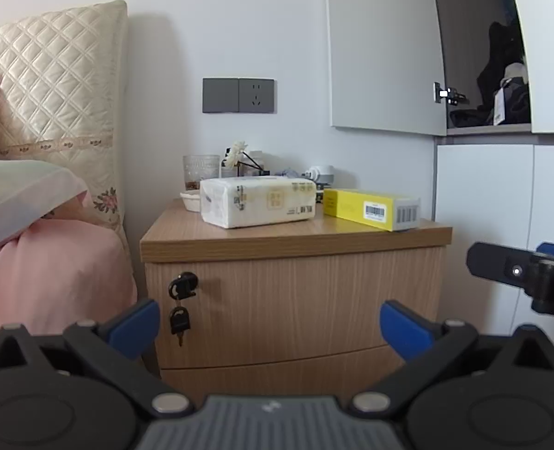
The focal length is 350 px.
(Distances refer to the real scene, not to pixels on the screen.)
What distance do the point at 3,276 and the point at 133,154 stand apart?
53.0 cm

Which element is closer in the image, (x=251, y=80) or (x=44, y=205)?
(x=44, y=205)

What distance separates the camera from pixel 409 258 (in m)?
0.425

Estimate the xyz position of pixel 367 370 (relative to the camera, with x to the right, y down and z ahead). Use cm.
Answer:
(13.0, 21.0, 45.0)

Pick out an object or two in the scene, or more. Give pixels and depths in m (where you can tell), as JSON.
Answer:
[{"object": "yellow box", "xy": [369, 209], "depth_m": 0.430}, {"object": "glass", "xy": [195, 172]}, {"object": "bed", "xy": [23, 285], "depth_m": 0.281}, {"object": "wooden nightstand", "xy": [295, 285], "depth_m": 0.398}, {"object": "key", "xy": [179, 322], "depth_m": 0.350}, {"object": "tissue pack", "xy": [258, 207], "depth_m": 0.422}]

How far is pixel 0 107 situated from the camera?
529 millimetres

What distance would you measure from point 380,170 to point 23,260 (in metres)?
0.820

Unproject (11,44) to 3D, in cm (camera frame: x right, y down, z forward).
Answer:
(-60.1, -40.8, 51.5)

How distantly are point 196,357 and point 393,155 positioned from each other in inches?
28.67

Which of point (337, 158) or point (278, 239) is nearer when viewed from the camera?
point (278, 239)

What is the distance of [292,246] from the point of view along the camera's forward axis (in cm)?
38.3

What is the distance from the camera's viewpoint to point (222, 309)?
38.4 cm

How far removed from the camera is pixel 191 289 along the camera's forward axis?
36.8 cm

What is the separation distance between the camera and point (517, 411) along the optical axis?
0.047 metres

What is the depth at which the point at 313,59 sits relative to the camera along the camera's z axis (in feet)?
2.585

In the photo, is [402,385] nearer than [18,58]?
Yes

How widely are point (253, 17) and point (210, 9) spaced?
109 mm

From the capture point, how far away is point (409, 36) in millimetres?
791
